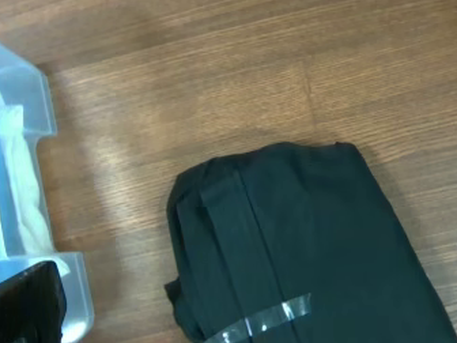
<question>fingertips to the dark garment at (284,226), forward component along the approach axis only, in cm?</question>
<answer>18.5</answer>
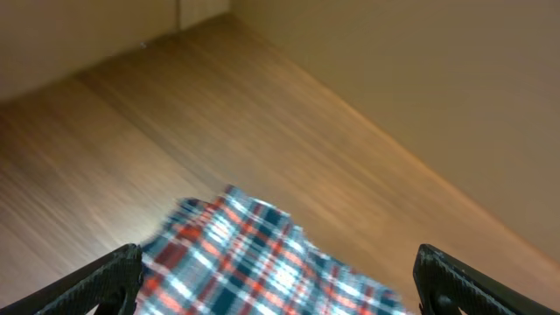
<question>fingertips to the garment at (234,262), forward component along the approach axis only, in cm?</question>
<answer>11.4</answer>
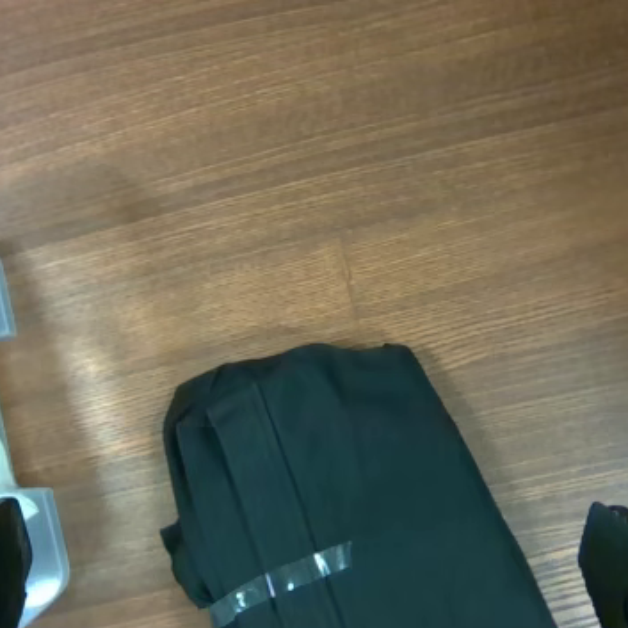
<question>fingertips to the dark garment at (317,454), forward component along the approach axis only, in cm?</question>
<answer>18.4</answer>
